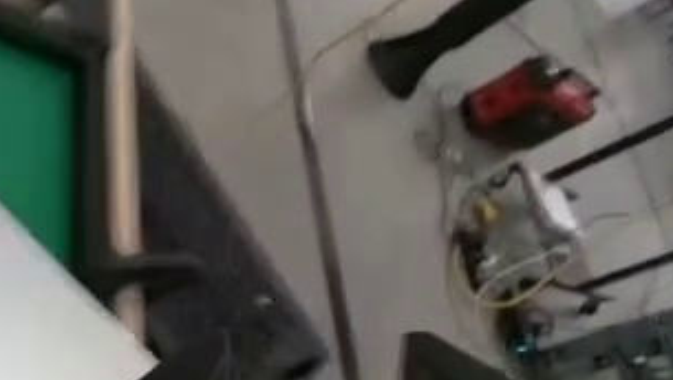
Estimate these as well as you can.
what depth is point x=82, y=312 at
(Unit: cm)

27.5 centimetres

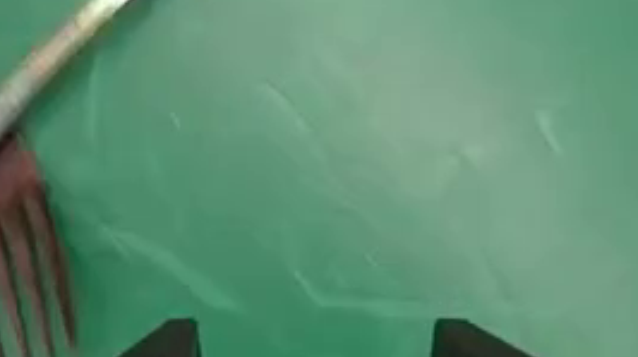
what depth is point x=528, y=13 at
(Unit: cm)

17.9 centimetres

